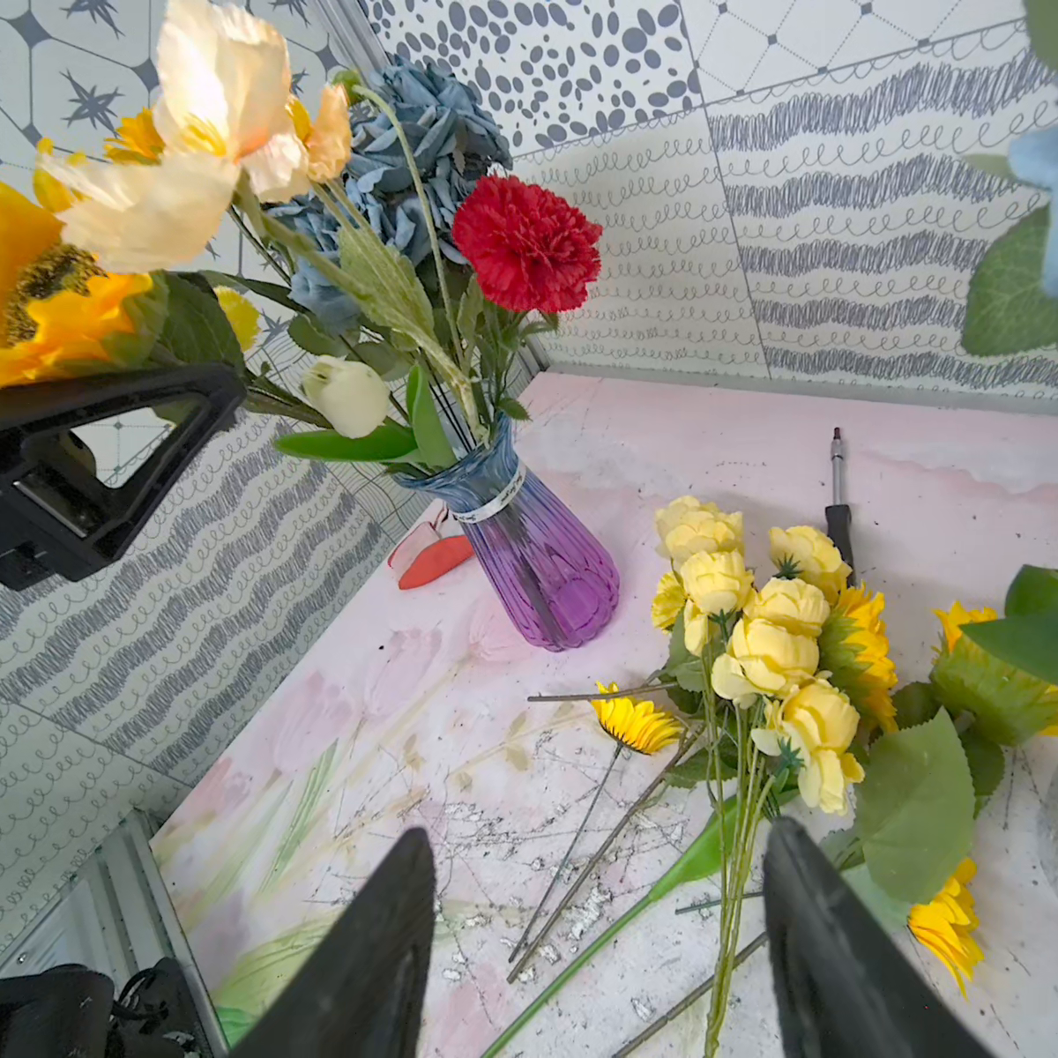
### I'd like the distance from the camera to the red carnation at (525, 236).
27.8 centimetres

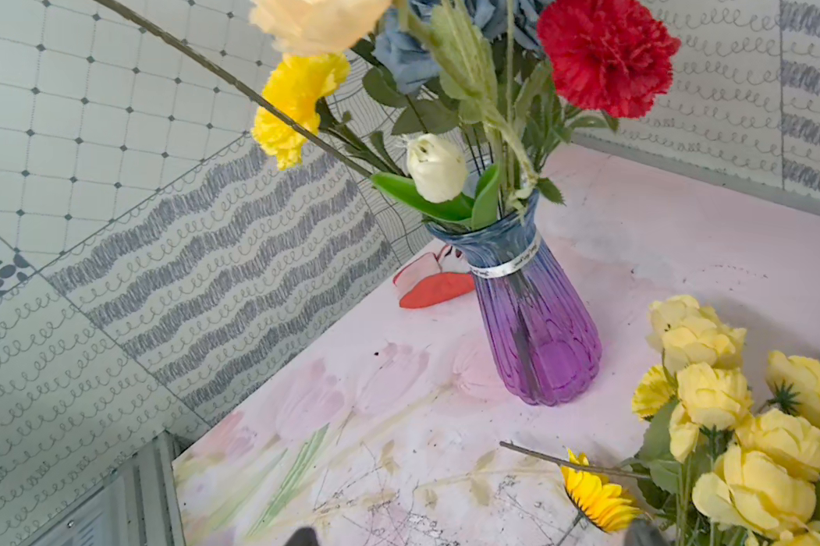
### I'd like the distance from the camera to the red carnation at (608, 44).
25.4 centimetres

